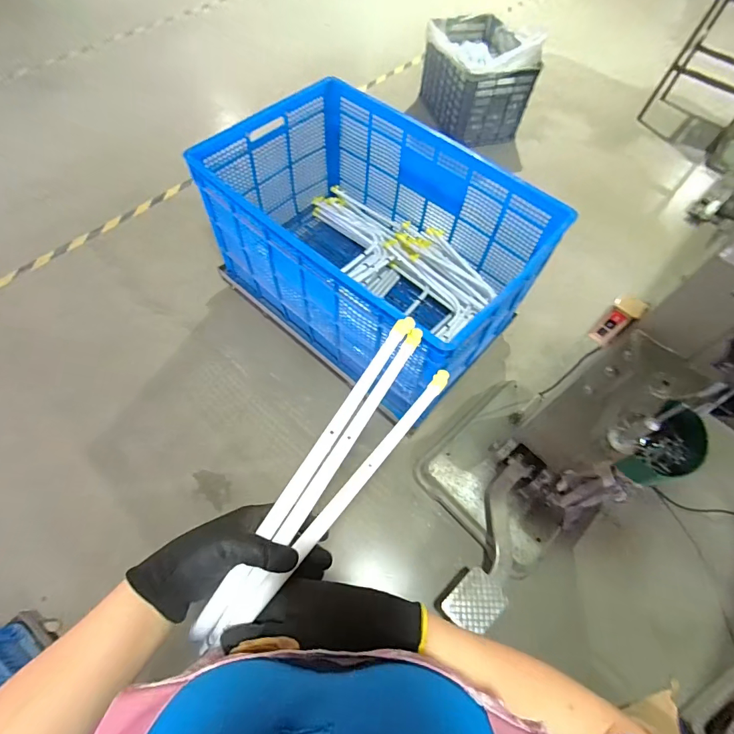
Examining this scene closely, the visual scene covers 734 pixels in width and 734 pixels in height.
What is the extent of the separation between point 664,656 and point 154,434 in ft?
6.74

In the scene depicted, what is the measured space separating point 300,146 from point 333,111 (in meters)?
0.18

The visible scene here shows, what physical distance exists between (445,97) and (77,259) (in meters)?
2.11

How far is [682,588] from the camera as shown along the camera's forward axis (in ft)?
4.86

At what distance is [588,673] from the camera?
1.28m

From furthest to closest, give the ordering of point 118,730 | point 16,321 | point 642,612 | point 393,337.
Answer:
point 16,321
point 642,612
point 393,337
point 118,730

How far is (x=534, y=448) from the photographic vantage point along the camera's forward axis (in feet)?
4.07

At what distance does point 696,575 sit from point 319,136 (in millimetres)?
2186

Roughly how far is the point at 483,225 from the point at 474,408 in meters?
0.68

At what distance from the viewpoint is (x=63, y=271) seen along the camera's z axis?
6.004ft

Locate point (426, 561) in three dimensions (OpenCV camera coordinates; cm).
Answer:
(20.6, 66.7, 140.2)

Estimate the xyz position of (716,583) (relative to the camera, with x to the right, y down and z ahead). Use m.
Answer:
(1.193, 0.739, 1.391)

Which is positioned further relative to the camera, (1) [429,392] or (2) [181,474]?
(2) [181,474]

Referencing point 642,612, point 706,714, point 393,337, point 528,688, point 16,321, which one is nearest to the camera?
point 528,688

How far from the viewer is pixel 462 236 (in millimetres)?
1583

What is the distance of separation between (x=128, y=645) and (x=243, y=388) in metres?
1.32

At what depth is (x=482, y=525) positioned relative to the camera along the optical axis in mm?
1335

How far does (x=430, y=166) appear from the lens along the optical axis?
1.51 m

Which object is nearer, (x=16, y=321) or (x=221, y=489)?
(x=221, y=489)

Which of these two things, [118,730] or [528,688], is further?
[528,688]

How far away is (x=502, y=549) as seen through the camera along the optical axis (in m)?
1.22

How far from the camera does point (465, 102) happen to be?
7.357 ft

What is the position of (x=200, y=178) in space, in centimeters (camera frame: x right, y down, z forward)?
(-53.4, -60.5, 130.8)
